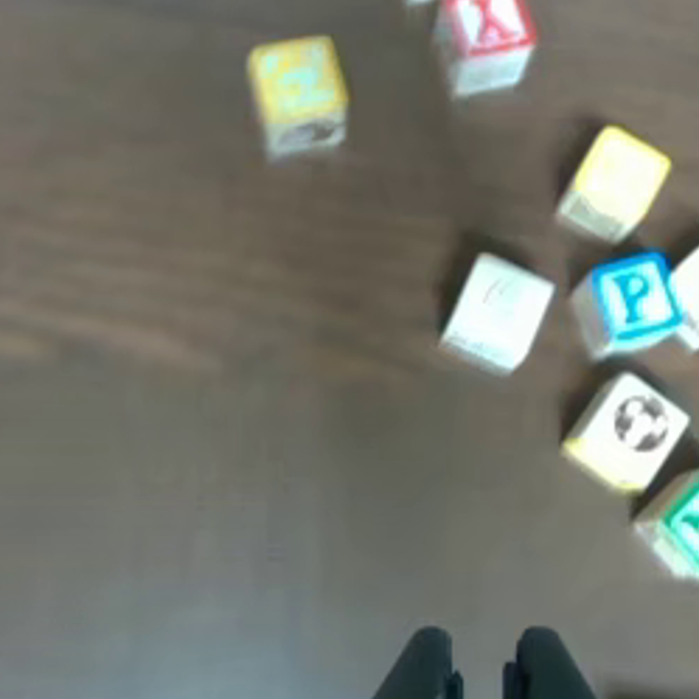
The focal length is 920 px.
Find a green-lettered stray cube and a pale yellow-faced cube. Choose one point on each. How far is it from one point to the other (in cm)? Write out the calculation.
Green-lettered stray cube: at (697, 523), depth ≈ 32.5 cm
Pale yellow-faced cube: at (621, 175), depth ≈ 34.9 cm
Offset in the image plane ≈ 13.1 cm
Depth offset = 34.9 − 32.5 = 2.4 cm
Total distance = √(offset in the image plane² + depth offset²) = √(13.1² + 2.4²) = 13.3 cm
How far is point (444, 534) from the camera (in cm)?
33.9
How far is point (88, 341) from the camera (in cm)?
33.3
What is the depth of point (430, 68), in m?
0.379
